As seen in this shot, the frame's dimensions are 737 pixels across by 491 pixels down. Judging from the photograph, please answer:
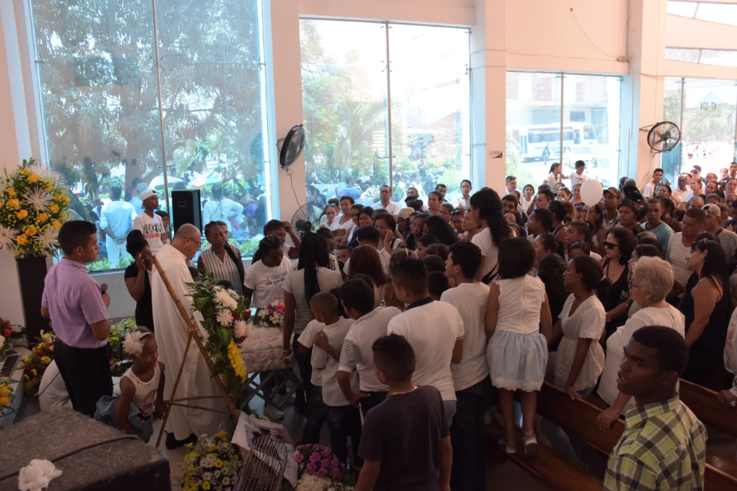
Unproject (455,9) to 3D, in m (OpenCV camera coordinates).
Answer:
(1.75, -4.75, 11.31)

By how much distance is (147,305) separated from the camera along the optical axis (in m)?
4.86

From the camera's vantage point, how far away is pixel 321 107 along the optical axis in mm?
10606

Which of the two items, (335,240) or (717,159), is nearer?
(335,240)

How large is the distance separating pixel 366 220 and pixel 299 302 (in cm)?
286

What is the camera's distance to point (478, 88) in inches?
460

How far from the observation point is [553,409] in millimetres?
3422

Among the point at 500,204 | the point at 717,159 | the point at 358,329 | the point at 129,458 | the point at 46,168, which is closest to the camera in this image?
the point at 129,458

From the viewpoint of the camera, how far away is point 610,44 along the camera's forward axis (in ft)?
44.4

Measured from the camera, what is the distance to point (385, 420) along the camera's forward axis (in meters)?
2.23

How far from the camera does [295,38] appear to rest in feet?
31.2

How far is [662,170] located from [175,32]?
1118 centimetres

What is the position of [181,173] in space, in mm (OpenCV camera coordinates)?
(-3180, -1223, 9555)

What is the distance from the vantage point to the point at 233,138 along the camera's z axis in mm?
9890

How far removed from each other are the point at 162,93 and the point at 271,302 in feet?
19.4

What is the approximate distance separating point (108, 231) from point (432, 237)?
6.41 m

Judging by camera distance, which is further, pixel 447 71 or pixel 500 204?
pixel 447 71

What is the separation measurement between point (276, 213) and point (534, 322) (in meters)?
7.42

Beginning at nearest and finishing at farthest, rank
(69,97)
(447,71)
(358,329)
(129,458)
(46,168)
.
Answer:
(129,458), (358,329), (46,168), (69,97), (447,71)

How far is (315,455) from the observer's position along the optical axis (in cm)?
325

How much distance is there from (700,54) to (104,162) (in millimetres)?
14614

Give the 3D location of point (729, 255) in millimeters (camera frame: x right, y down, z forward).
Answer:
(3489, 98, 5417)

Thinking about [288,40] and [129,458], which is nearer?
[129,458]
